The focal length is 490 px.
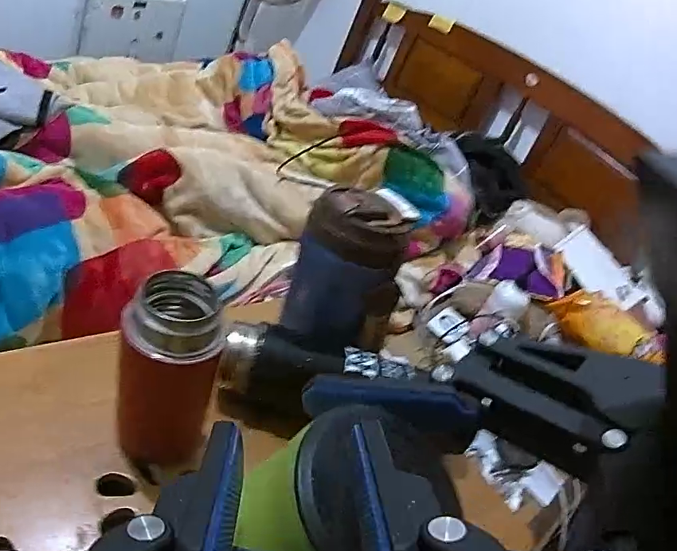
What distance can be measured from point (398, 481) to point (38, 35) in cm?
225.9

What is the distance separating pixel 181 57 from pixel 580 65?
1.770m

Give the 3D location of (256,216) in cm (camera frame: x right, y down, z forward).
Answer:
(-12.4, -9.1, 74.1)

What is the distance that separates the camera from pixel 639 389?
14.0 cm

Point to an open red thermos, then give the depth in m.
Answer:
(170, 372), 0.243 m

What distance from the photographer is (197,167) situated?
2.249 ft

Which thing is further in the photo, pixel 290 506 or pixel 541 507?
pixel 541 507

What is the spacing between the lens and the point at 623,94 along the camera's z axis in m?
1.085

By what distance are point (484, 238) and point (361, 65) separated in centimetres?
91.8

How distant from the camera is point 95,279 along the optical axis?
52.2 cm

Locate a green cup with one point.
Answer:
(265,516)

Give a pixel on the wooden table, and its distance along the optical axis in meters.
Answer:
(22,420), 0.277 meters

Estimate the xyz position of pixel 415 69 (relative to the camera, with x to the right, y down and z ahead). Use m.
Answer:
(0.266, -0.695, 1.544)

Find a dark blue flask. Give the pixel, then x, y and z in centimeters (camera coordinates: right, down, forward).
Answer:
[341, 269], at (0.2, -0.5, 35.8)

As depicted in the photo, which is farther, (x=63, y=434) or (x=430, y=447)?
(x=63, y=434)

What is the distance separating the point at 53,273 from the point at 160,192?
0.231m

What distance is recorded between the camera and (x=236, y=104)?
3.395 ft

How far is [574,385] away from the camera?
0.497 ft

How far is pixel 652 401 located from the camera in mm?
133

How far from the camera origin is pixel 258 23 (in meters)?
2.102

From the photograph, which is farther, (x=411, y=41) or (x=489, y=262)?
(x=411, y=41)
